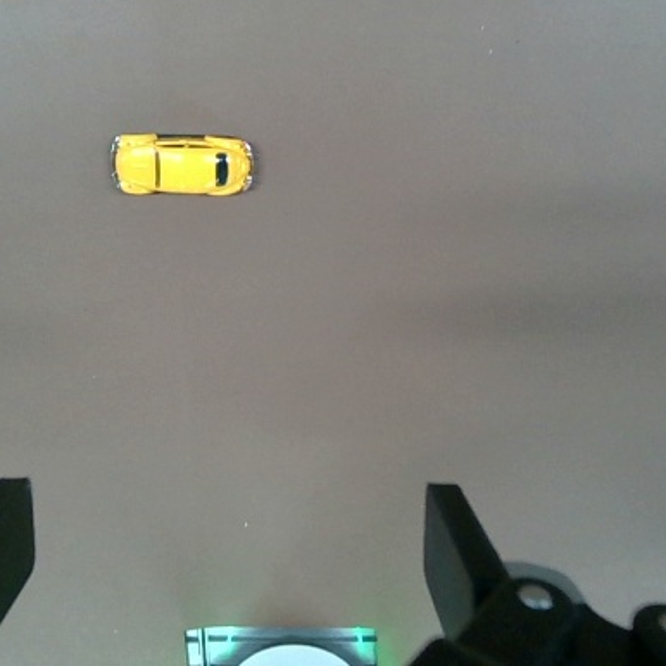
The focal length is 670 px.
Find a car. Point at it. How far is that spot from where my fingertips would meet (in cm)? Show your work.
Where the fingertips would meet: at (234, 497), depth ≈ 16.4 cm
Car: at (154, 164), depth ≈ 51.7 cm
Ahead = object depth − fingertip depth = 51.7 − 16.4 = 35.3 cm
Right of the fingertips ≈ -8.5 cm
Down from the fingertips ≈ -12.9 cm
Distance = √(ahead² + right² + down²) = √(35.3² + (-8.5)² + (-12.9)²) = 38.5 cm
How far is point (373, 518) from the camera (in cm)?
63.6
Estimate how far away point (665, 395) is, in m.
0.59
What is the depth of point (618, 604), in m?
0.66
